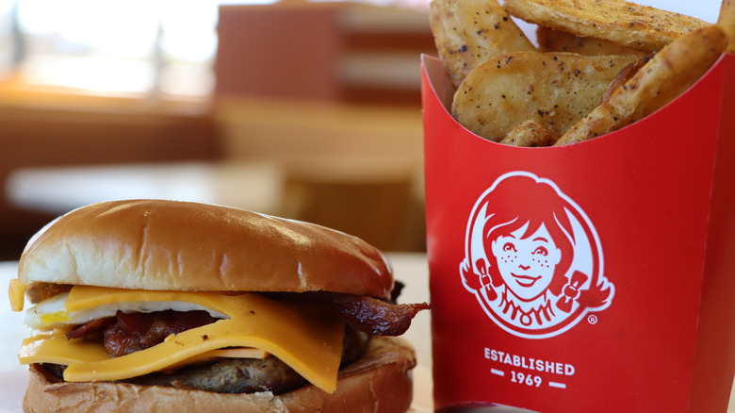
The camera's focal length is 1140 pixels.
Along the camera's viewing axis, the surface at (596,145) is 30.1 centimetres out.
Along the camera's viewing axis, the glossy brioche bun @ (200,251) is 31.8 centimetres out.
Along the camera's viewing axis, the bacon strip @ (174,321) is 33.1 centimetres out.
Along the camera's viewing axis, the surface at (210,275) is 31.8 centimetres out.
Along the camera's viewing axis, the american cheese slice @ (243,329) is 32.2 centimetres out.
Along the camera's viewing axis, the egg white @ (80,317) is 33.4 centimetres out.
